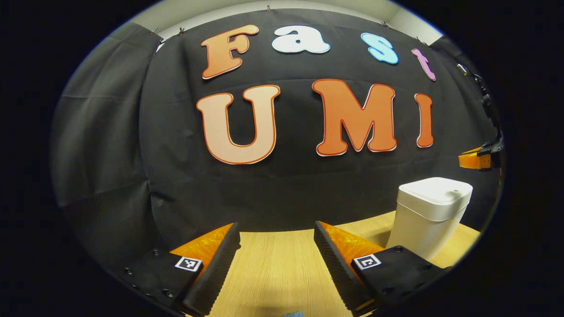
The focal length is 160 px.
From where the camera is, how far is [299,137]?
47.6 cm

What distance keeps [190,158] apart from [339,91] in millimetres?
585

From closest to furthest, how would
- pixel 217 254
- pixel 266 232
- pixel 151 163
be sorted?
1. pixel 217 254
2. pixel 151 163
3. pixel 266 232

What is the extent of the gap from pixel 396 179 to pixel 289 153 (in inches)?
17.82

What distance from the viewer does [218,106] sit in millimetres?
459

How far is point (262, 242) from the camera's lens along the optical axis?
0.485 m

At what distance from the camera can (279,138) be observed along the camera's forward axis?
1.563 ft

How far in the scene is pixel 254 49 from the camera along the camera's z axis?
1.405 feet

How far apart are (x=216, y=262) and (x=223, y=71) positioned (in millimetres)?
594

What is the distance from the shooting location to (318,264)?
0.338 metres

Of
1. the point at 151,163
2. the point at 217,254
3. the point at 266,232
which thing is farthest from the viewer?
the point at 266,232

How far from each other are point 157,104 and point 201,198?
44.1cm

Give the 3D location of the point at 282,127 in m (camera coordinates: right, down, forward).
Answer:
(0.001, -0.111, 0.470)

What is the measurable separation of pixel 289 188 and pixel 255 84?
1.365 ft

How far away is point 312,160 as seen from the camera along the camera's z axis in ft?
1.605

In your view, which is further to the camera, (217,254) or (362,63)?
(362,63)

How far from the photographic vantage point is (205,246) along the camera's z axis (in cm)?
8.1

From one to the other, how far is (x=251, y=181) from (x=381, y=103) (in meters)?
0.577

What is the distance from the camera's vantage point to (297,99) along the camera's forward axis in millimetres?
452

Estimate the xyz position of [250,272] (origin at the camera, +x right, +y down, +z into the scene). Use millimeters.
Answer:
(-85, 373, 311)

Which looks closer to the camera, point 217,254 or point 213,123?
point 217,254

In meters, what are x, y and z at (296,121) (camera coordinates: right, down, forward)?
(0.045, -0.134, 0.466)
